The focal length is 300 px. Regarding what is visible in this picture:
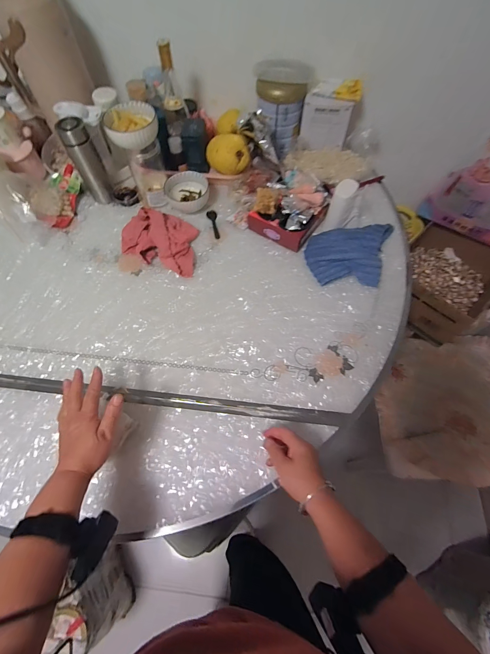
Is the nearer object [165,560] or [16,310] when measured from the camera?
[16,310]

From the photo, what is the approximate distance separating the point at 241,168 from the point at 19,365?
67.3cm

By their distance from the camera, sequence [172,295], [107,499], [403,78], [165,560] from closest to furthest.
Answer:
[107,499] → [172,295] → [165,560] → [403,78]

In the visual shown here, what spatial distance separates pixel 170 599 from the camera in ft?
3.382

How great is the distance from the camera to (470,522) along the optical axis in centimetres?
115.0

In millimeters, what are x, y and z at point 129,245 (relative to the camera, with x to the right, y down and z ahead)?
(-279, -197, 739)

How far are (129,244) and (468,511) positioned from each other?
1.504 meters

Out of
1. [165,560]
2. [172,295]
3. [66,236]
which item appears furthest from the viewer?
[165,560]

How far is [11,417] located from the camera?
1.884ft

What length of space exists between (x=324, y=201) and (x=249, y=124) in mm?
251

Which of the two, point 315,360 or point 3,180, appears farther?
point 3,180

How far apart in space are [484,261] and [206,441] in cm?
105.5

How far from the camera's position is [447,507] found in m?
1.186

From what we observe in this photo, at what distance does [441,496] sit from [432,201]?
1.107 metres

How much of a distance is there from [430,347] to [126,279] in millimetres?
954

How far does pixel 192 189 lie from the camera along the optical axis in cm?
80.8

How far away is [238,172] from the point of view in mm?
777

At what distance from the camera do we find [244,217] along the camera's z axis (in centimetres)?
77.8

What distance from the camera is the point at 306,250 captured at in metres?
0.729

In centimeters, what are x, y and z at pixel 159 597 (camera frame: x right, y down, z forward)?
(-28.9, 91.4, 103.1)

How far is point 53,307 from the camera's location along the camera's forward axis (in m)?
0.676

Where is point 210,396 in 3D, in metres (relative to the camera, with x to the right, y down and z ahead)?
(-0.067, 0.135, 0.595)

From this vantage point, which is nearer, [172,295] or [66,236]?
[172,295]
